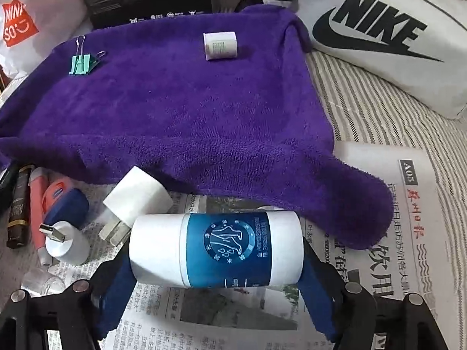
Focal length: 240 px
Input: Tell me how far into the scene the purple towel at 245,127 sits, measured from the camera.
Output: 16.4 centimeters
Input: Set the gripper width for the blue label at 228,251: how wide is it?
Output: 3.4 centimeters
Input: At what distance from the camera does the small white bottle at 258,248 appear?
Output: 9.0 centimeters
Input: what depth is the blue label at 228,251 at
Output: 9.0 centimeters
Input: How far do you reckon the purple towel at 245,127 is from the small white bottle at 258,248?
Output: 9.8 centimeters
